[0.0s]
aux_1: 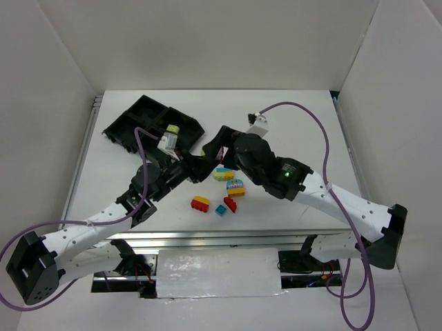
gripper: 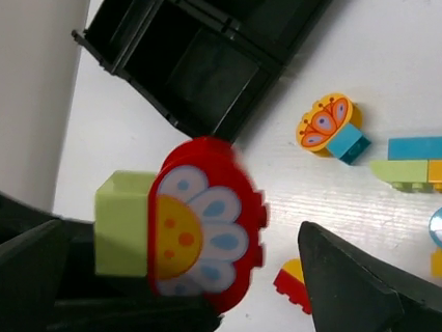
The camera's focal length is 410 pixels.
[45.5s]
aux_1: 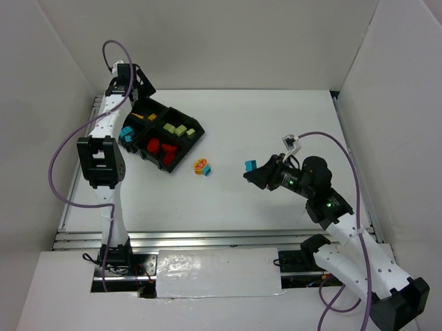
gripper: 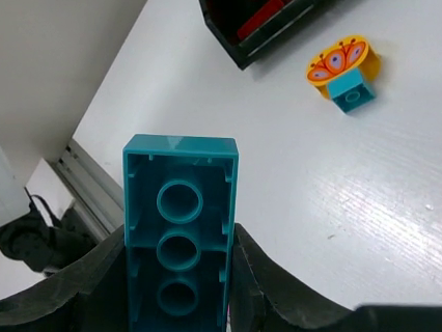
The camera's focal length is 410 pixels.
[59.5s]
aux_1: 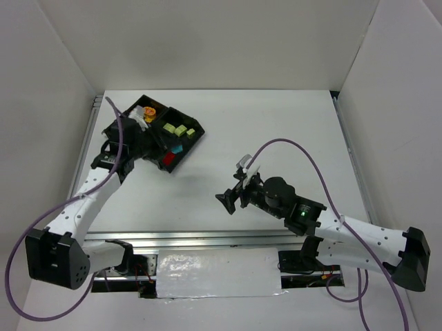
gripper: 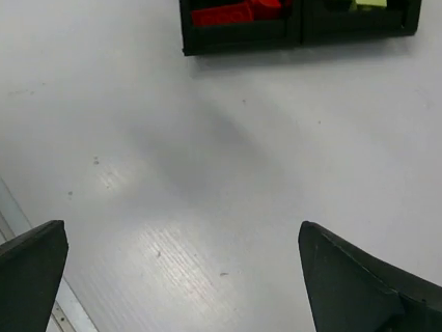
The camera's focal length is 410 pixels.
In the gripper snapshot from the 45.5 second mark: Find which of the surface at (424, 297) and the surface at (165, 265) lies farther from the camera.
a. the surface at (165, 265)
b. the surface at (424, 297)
b. the surface at (424, 297)

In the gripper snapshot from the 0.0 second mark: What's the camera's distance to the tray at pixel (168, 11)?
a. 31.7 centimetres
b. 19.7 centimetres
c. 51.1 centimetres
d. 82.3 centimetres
c. 51.1 centimetres

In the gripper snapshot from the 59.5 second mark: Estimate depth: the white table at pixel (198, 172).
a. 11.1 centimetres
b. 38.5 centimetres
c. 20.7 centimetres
b. 38.5 centimetres

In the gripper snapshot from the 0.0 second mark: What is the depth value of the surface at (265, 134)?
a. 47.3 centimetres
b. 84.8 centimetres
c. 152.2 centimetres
a. 47.3 centimetres

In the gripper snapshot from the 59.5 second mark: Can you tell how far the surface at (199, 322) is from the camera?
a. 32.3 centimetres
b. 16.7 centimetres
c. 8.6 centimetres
a. 32.3 centimetres

